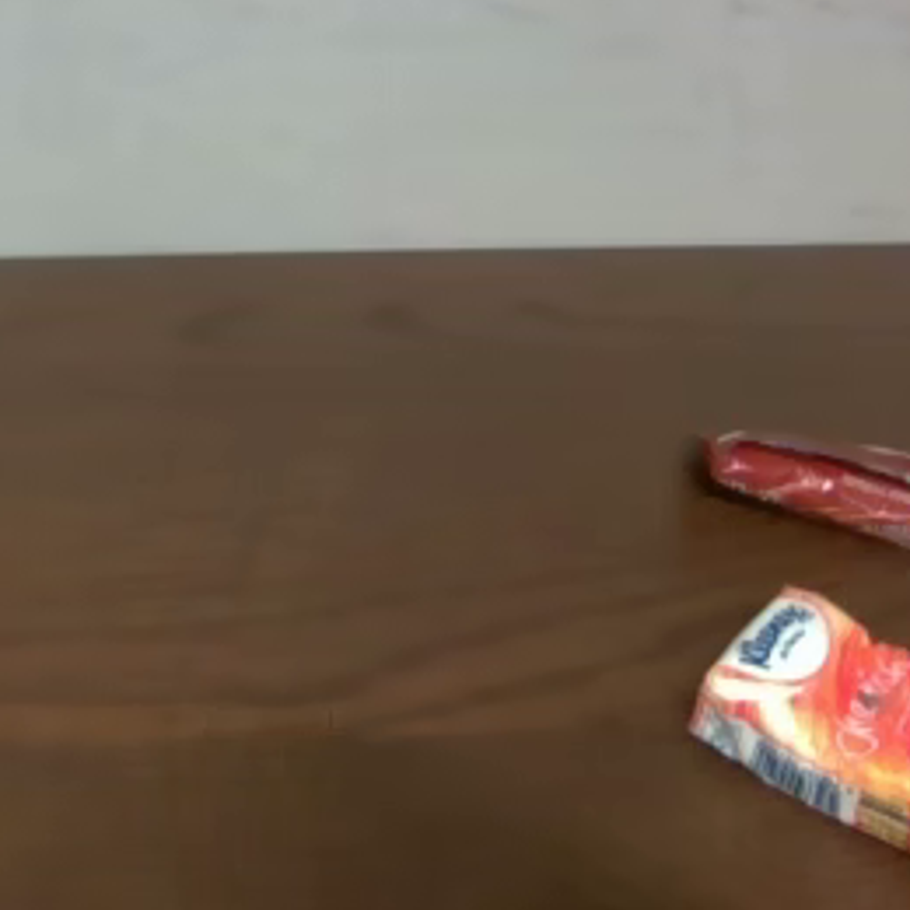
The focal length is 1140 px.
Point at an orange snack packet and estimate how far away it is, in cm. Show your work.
Position in the image: (824, 705)
Edges: (811, 804), (884, 644)
Size in the image = sqrt((884 - 811)^2 + (804 - 644)^2) = 176 px
Physical size ≈ 5.0 cm
Distance = focal length * physical size / size in the image = 1140 * 5.0 / 176 = 32.4 cm
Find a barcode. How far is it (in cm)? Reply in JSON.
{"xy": [785, 775], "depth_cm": 30.7}
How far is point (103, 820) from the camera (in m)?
0.30
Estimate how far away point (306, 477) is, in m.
0.44
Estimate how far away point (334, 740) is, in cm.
32.4
